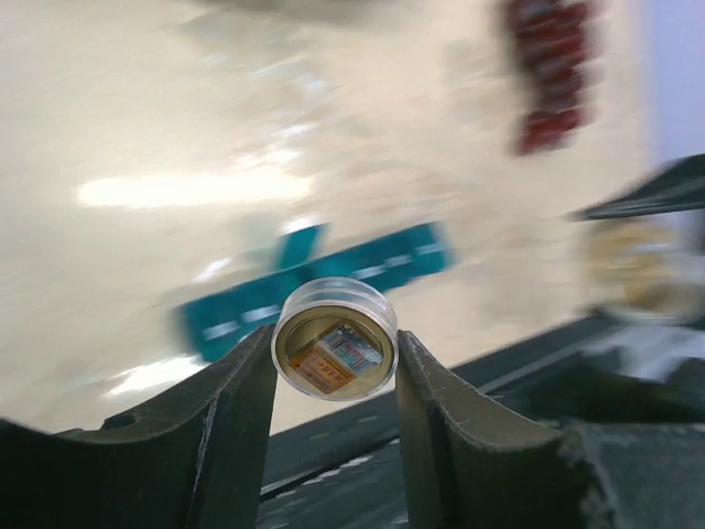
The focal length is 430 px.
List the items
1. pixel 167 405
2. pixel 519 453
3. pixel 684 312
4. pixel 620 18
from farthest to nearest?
pixel 620 18 → pixel 684 312 → pixel 167 405 → pixel 519 453

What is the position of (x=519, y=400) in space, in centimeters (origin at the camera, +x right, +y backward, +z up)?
(16.2, -43.2, -13.4)

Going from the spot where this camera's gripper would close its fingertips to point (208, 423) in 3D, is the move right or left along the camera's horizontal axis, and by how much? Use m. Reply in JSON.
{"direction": "left", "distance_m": 0.019}

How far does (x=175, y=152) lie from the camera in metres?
0.259

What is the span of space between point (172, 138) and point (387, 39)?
0.194 meters

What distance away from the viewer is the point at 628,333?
55.9cm

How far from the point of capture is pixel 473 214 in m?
0.399

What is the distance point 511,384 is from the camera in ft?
1.408

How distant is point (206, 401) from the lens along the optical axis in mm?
84

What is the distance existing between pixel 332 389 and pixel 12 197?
200 millimetres

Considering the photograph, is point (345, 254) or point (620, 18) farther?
point (620, 18)

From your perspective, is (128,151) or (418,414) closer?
(418,414)

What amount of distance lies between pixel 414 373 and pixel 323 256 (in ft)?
0.705

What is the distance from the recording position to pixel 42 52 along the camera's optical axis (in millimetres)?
224

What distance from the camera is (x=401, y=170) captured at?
1.159 feet

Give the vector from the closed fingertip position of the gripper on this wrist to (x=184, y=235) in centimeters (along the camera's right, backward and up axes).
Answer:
(-9.9, -11.3, 4.4)

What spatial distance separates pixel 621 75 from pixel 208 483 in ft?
2.185

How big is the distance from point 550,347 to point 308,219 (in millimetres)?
314

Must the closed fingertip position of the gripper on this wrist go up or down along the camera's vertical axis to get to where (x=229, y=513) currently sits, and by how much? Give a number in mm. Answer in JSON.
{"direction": "down", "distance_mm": 27}

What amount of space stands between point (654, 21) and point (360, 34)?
0.541 metres

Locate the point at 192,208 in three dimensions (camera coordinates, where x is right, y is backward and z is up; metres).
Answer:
(-0.103, -0.264, 0.036)

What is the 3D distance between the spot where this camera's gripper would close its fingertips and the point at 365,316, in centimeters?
2.3

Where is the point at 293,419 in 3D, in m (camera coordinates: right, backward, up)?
(-0.046, -0.301, -0.106)

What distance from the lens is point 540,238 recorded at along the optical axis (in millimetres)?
454

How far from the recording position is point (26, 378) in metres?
0.219

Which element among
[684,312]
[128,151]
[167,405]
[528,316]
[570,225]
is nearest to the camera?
[167,405]

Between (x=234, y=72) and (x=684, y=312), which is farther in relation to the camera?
(x=234, y=72)
